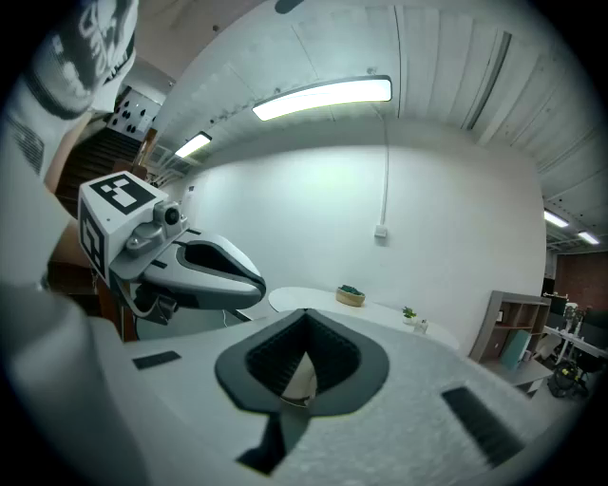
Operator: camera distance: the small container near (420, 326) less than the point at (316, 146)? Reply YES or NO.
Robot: YES.
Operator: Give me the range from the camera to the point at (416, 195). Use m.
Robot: 1.0 m.
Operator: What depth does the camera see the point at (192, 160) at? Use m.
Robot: 2.5 m.
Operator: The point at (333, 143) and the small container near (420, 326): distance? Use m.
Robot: 1.8 m.
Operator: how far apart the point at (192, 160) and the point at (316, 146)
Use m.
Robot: 3.0 m.
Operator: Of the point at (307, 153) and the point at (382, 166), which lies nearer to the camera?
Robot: The point at (382, 166).
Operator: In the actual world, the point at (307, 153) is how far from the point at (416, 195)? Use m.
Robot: 1.2 m.
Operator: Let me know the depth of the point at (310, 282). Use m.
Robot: 1.3 m.
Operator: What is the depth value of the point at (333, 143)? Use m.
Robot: 1.4 m.
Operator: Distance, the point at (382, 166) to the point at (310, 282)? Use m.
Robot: 1.3 m.
